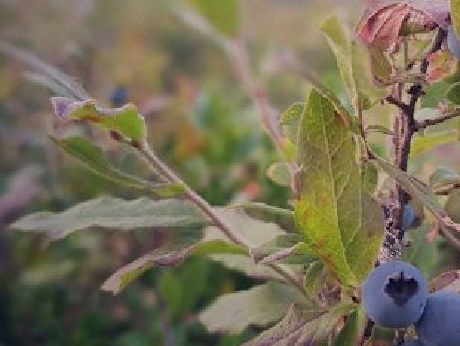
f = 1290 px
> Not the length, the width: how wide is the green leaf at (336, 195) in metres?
0.009
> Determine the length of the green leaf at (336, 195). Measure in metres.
0.025
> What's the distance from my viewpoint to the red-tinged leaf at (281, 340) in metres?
0.169
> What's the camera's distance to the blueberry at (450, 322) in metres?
0.162
